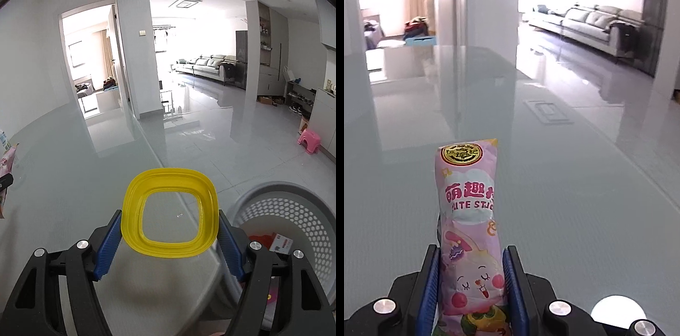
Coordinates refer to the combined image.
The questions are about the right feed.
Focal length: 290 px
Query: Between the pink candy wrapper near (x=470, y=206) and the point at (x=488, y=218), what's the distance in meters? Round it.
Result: 0.01 metres
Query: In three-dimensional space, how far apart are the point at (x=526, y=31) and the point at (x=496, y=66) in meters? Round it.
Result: 5.61 metres
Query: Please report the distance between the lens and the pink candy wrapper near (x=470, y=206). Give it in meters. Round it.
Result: 0.11 metres
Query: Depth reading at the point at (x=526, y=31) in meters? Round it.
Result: 5.62 metres
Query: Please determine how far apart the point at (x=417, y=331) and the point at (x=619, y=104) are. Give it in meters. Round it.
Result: 2.93 metres
